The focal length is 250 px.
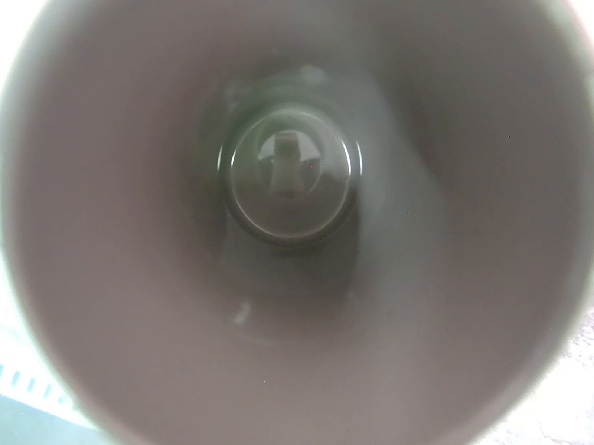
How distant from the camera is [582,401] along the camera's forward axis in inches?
8.49

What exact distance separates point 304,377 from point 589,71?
92 millimetres

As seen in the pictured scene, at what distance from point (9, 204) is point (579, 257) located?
0.109m

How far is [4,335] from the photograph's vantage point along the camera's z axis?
17.2 centimetres

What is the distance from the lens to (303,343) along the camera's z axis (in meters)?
0.087

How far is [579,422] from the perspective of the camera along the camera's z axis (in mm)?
222

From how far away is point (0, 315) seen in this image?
16.8 cm

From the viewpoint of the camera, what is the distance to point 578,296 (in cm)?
4.9

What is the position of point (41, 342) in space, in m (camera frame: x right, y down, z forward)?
(-0.048, 0.021, 0.047)

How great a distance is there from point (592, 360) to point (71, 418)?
0.409 meters

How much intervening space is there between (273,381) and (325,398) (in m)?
0.017

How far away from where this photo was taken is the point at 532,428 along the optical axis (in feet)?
0.730

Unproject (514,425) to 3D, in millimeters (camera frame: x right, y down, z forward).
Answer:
(187, 163, 220)

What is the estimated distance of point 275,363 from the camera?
3.15 inches
